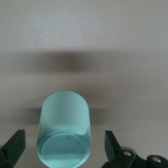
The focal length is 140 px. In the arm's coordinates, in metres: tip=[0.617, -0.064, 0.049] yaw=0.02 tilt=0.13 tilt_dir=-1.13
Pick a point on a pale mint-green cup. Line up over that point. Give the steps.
Pale mint-green cup: pixel (64, 131)
Where the gripper would land: (66, 133)
Offset right in the picture ≈ -0.002 m
Offset up in the picture ≈ 0.023 m
Picture right, in the arm's axes = (cos(yaw), sin(yaw)) = (cos(0.02), sin(0.02)) = (1.000, 0.020)
Picture up, in the arm's axes = (-sin(yaw), cos(yaw)) = (-0.020, 1.000)
Move = offset right × picture right + offset up × picture up = -0.002 × (1.000, 0.020) + 0.023 × (-0.020, 1.000) = (-0.002, 0.023) m
New position = tip + move = (0.617, -0.064) + (-0.002, 0.023) = (0.615, -0.041) m
Distance to move = √((-0.002)² + 0.023²) = 0.023 m
Lined up before the move (within 0.02 m)? 0.023 ≥ 0.02, so no
